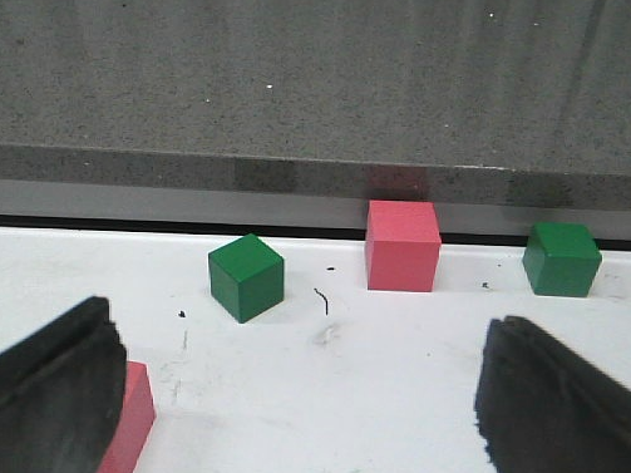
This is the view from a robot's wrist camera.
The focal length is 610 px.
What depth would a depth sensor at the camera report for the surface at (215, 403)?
46.7 cm
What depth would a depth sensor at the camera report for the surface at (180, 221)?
62.0 cm
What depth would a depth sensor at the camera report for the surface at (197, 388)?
47.7 cm
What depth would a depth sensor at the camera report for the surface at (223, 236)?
61.8 cm
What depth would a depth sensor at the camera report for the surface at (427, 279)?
55.5 cm
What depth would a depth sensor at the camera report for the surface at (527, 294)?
56.9 cm
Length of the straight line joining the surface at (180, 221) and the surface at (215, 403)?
21.6 cm
